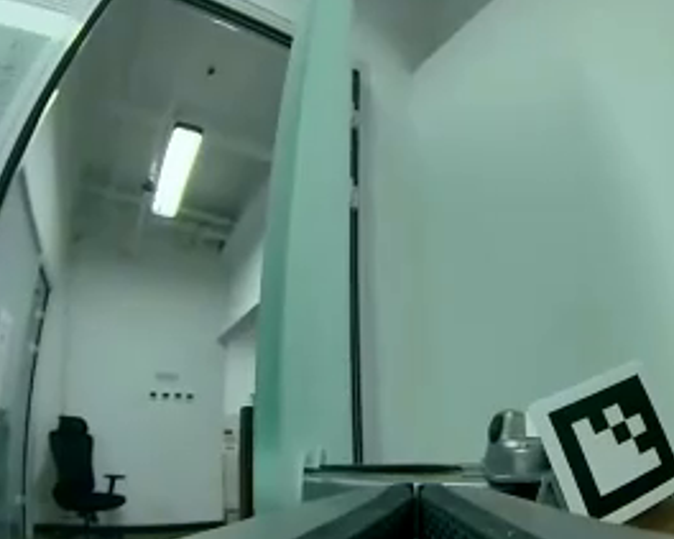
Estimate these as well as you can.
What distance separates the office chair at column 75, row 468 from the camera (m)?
2.598 meters

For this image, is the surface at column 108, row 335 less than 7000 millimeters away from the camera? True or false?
true

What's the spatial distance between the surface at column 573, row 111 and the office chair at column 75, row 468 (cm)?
373.5 centimeters

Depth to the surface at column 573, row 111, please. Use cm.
82.4 centimeters

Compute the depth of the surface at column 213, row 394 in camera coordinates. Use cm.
395.6 centimeters

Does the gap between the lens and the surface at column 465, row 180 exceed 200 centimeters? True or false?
false

